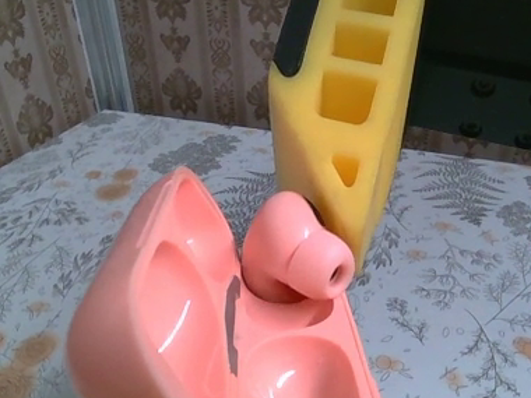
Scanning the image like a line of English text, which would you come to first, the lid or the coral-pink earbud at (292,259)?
the lid
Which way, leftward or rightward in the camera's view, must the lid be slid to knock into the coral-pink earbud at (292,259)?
rightward
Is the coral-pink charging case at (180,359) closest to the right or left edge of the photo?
left
